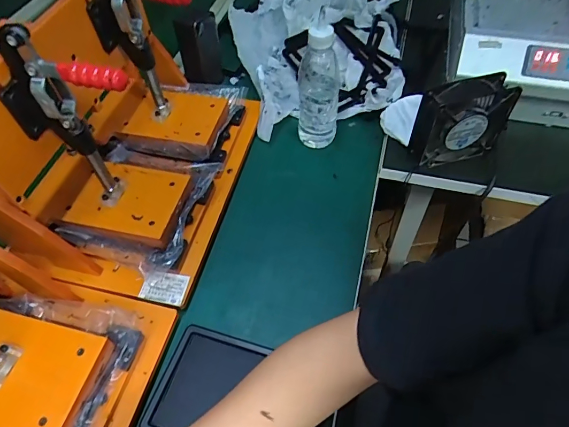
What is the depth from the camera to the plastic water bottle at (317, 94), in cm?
56.5
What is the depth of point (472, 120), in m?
0.527
